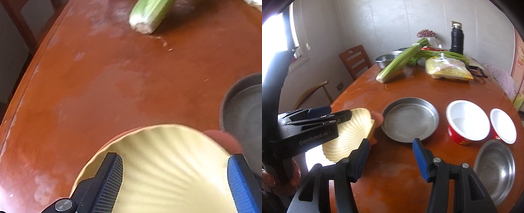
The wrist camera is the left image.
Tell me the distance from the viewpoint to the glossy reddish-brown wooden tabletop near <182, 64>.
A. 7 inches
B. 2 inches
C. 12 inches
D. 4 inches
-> C. 12 inches
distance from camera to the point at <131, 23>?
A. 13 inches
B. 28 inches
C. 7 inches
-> A. 13 inches
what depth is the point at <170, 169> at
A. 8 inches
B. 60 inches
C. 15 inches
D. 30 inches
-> A. 8 inches
